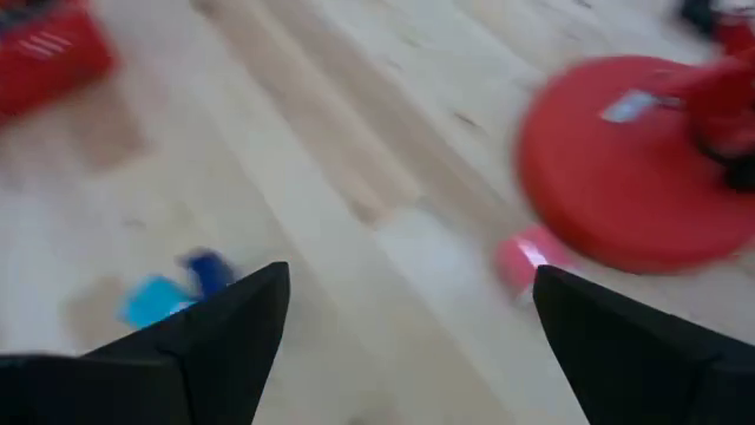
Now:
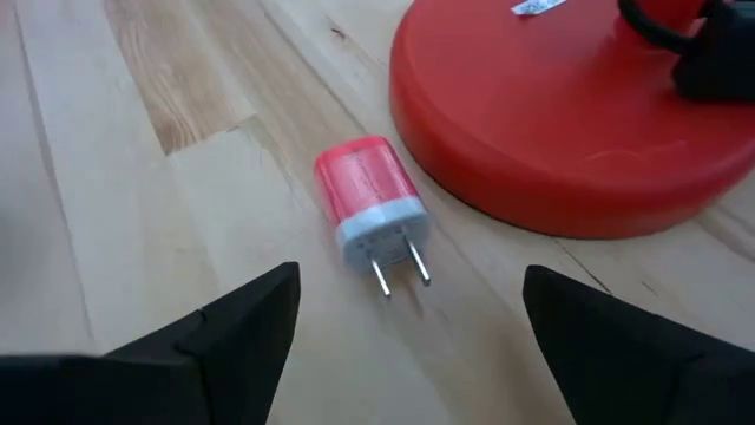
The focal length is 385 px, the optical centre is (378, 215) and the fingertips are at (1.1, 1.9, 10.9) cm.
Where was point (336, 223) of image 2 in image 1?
[520, 291]
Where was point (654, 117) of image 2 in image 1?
[706, 202]
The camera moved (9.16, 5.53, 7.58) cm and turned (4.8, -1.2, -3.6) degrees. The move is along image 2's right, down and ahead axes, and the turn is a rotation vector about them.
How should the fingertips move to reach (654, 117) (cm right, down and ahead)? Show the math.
In image 1: (706, 202)
Lens distortion: small
Corrected for the turn = (706, 202) rotated by (-4.8, 1.2, 3.6) degrees = (720, 256)
Shift in y = 256 - 117 = 139 px
Pixels from centre = 256 - 215 = 41 px
Depth = (focal length × move down - pixels from centre × move ahead) / shift = (385 × 5.53 - 41 × 7.58) / 139 = (2129.05 - 310.78) / 139 = 1818.27 / 139 = 13.1 cm
Right of the camera = (x - centre x) × depth / focal length = (654 - 378) × 13.1 / 385 = 9.4 cm
Down from the camera = (y - centre y) × depth / focal length = (117 - 215) × 13.1 / 385 = -3.3 cm
Offset = (right, down, depth) - fingertips = (9.4, -3.3, 13.1) - (1.1, 1.9, 10.9) = (8.3, -5.2, 2.2) cm
Between the fingers? no
